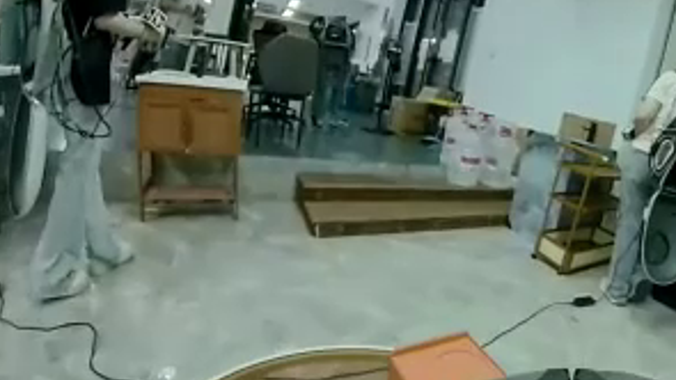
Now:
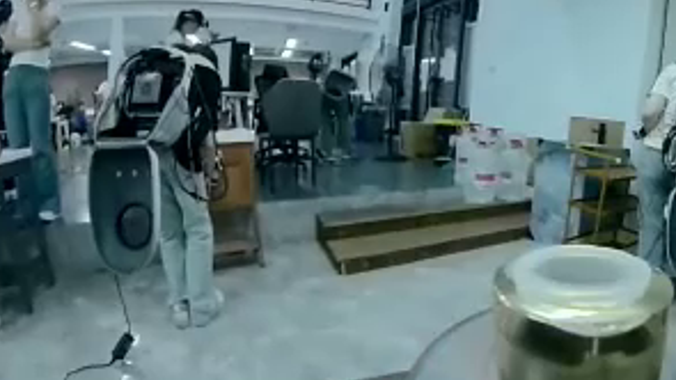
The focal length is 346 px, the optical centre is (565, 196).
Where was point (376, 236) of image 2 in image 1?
[355, 204]
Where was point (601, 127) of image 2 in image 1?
[592, 126]
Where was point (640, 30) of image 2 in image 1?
[643, 37]
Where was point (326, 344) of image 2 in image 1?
[291, 302]
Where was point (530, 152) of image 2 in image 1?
[519, 142]
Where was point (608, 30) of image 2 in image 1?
[612, 33]
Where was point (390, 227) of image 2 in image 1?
[370, 197]
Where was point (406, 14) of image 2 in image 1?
out of view
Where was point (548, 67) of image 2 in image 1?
[548, 61]
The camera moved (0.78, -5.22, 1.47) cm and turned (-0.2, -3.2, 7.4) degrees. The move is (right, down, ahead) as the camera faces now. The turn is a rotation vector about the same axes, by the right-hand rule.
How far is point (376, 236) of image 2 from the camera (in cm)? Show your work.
In image 1: (355, 204)
Lens distortion: too large to triangulate
Estimated depth: about 214.8 cm
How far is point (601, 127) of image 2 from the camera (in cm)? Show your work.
In image 1: (592, 126)
Lens distortion: small
Without the rotation = (592, 126) rotated by (0.2, 3.2, -7.4) degrees = (602, 120)
Shift in y = 120 - 127 = -7 px, too small to triangulate
Estimated depth: about 274.4 cm
